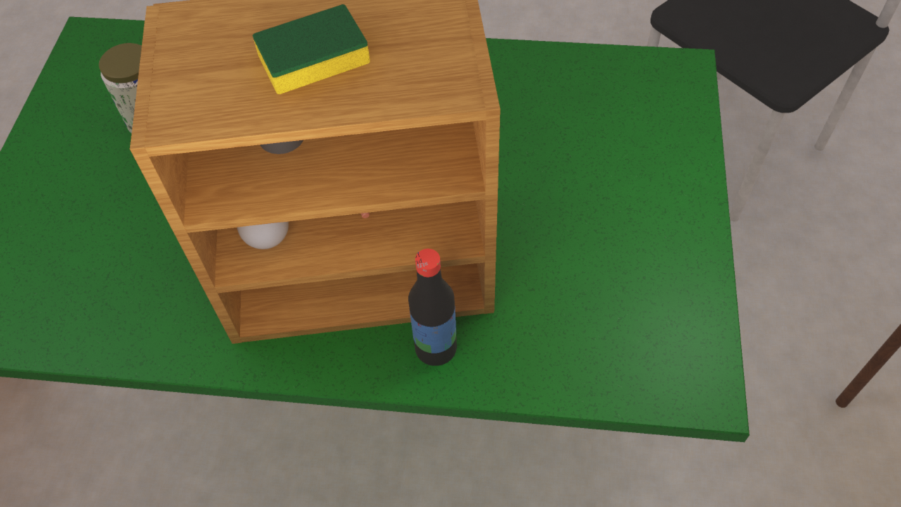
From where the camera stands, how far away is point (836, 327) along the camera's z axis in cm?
214.5

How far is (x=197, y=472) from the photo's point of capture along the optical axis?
198.6cm

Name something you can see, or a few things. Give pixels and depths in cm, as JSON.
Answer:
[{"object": "sponge", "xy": [311, 48], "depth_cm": 90.1}]

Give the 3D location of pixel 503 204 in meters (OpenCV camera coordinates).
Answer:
(0.085, -0.078, 1.356)

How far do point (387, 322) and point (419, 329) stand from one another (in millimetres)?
123

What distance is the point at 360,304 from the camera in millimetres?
1245

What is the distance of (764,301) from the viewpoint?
2.19m

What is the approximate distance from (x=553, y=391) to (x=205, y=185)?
537mm

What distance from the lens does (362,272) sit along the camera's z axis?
111.8 cm

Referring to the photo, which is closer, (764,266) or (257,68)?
(257,68)

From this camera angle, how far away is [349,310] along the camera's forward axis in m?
1.24

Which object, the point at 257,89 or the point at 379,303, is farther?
the point at 379,303

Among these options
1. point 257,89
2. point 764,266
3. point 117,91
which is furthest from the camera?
point 764,266

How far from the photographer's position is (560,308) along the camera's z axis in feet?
4.10

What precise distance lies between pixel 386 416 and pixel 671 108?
102.1 cm

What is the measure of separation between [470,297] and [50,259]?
65.7 cm

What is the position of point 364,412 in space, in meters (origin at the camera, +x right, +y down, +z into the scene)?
(-0.208, 0.385, 2.056)

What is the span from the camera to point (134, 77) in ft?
4.40
